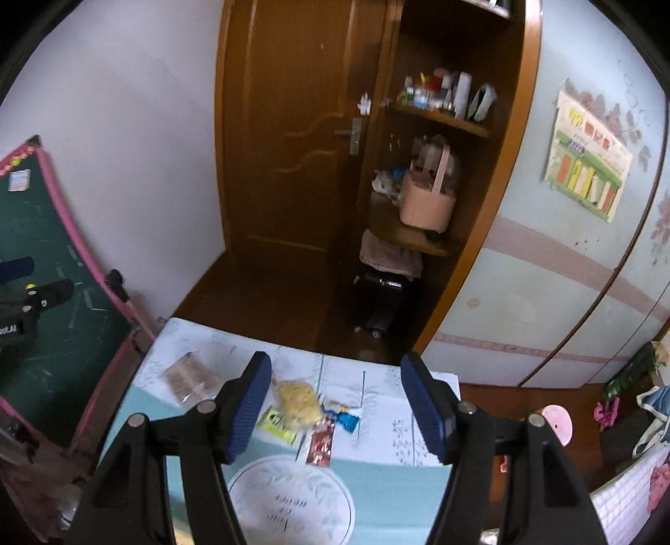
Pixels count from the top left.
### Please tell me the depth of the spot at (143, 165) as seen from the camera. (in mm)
The camera is 734 mm from the spot at (143, 165).

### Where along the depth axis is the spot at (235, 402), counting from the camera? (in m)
I'd say 0.077 m.

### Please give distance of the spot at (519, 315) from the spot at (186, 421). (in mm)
About 1067 mm, straight-line.

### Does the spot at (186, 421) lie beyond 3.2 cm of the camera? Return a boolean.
True

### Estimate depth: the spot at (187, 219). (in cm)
Maybe 115.7 cm.

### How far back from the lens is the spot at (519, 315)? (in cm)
The depth is 80.7 cm.

